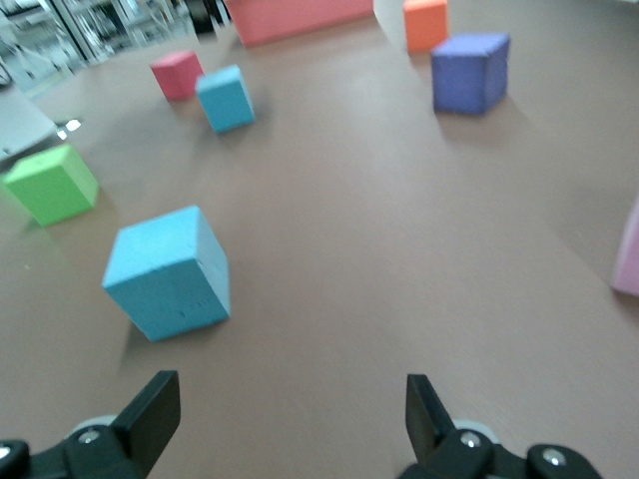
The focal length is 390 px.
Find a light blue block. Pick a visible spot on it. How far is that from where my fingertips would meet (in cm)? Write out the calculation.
Where the fingertips would meet: at (296, 381), depth ≈ 16.4 cm
Light blue block: at (223, 94), depth ≈ 50.3 cm
Ahead = object depth - fingertip depth = 50.3 - 16.4 = 33.9 cm
Right of the fingertips ≈ -11.8 cm
Down from the fingertips ≈ -25.2 cm
Distance = √(ahead² + right² + down²) = √(33.9² + (-11.8)² + (-25.2)²) = 43.9 cm
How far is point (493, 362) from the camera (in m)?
0.204
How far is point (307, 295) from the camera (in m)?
0.269
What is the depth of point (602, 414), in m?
0.174
